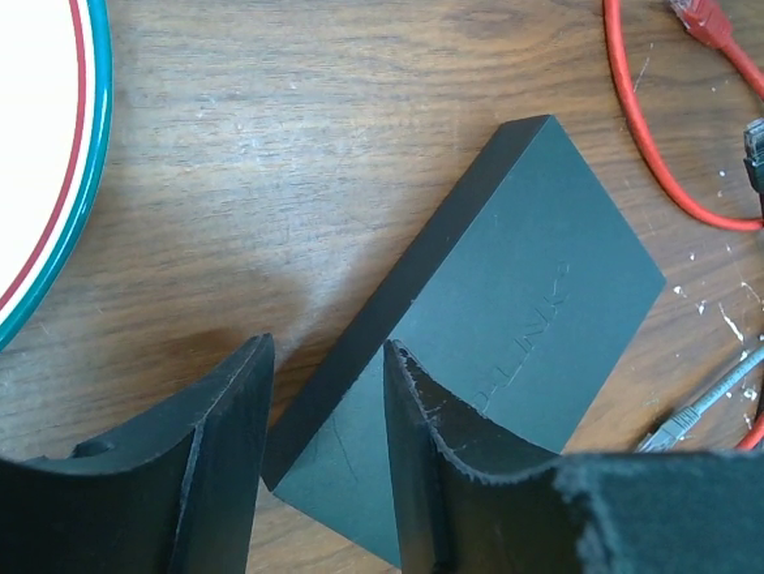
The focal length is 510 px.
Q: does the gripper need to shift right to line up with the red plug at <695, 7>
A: Yes.
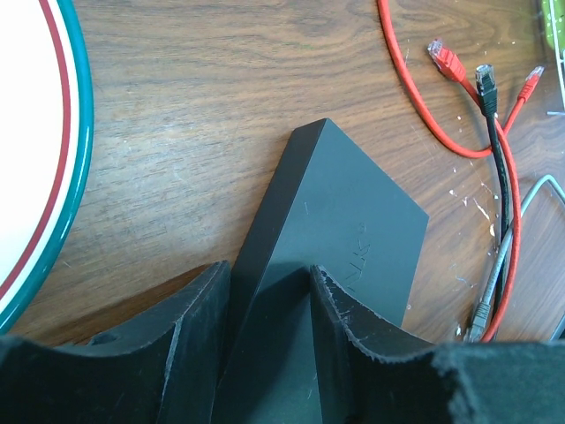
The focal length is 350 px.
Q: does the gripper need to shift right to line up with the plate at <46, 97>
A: No.
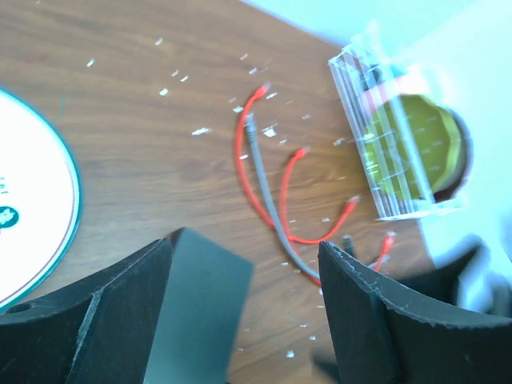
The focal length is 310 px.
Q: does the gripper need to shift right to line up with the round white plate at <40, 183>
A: No.
